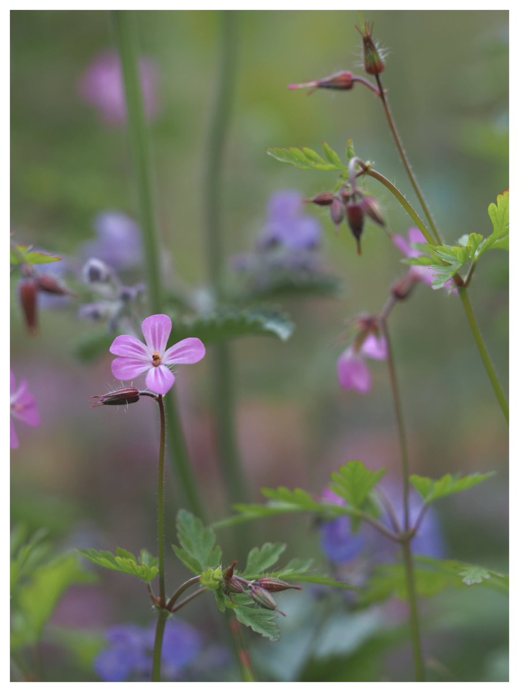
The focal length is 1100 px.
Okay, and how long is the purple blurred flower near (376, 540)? Approx. 1.0 inches.
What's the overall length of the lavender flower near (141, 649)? Approx. 0.8 inches.
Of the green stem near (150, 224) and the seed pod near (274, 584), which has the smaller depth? The seed pod.
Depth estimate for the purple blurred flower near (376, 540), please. Approx. 10.1 inches.
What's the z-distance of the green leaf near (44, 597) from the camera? Approx. 8.1 inches.
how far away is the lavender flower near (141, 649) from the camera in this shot Approx. 8.4 inches.
